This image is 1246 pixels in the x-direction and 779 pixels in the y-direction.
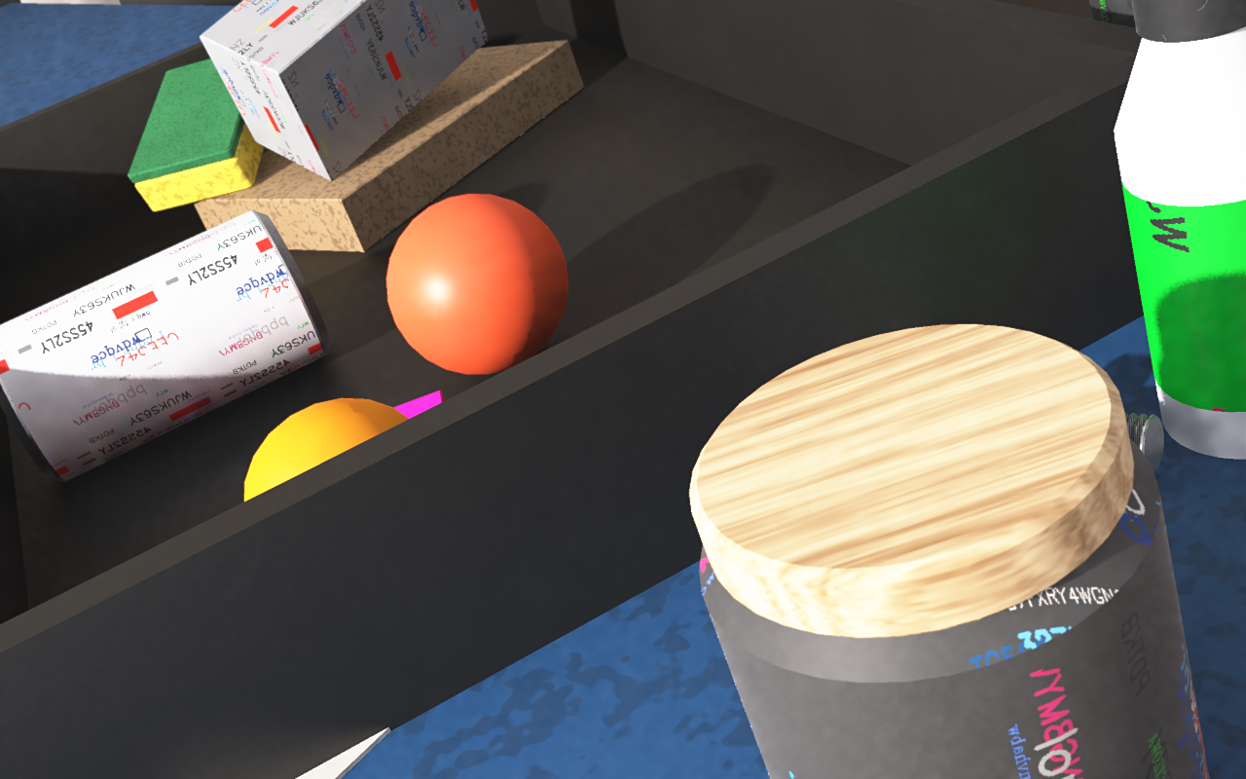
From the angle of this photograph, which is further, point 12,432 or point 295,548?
point 12,432

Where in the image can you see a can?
(157, 346)

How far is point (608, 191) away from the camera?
683 mm

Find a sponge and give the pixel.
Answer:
(194, 141)

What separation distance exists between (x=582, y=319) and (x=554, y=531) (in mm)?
185

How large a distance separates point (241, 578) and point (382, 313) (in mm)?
285

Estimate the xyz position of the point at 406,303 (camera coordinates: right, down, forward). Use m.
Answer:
(-0.077, -0.031, 0.530)

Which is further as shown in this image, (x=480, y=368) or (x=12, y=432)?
(x=12, y=432)

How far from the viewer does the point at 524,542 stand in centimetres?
40.2

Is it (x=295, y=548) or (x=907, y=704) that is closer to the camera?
(x=907, y=704)

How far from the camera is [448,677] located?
40.7cm

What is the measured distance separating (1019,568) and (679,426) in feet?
0.578

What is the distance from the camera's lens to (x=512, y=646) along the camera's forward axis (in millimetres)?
412

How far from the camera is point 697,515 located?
0.891ft

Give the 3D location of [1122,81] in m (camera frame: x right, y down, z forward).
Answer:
(0.144, -0.088, 0.429)

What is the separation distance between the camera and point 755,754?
0.355m

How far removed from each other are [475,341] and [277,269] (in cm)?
10.4

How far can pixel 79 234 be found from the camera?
0.895 m

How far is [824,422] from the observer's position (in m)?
0.282
